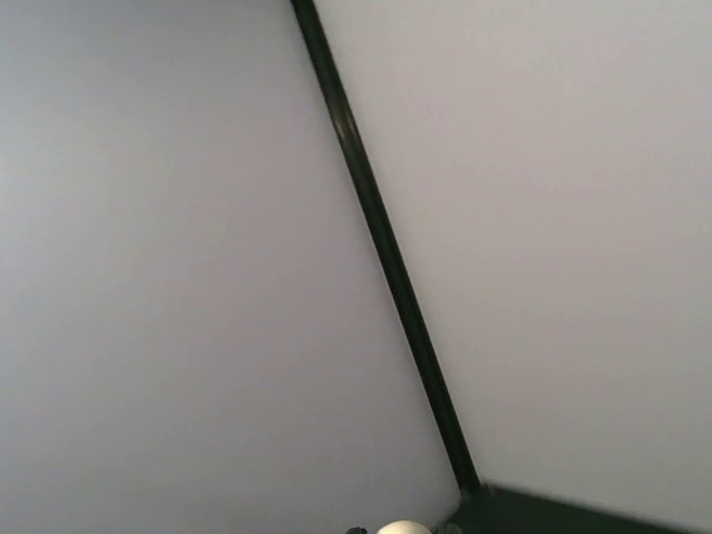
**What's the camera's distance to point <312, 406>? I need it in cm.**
84.8

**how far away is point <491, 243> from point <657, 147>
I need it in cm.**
27.1

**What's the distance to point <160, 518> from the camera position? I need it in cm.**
70.0

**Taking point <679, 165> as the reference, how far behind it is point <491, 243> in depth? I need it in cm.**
23.2

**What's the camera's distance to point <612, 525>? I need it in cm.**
73.9

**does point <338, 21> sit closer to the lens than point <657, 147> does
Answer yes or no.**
No

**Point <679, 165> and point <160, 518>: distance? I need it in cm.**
74.1

